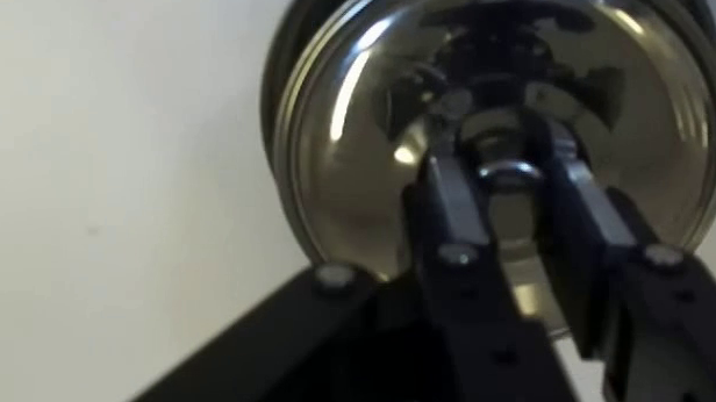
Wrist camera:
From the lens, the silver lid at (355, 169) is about 18.1 cm away.
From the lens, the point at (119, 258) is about 25.7 cm away.
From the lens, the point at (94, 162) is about 24.0 cm away.
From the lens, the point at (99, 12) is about 21.5 cm away.
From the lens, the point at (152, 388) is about 10.2 cm away.
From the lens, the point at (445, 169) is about 16.4 cm away.
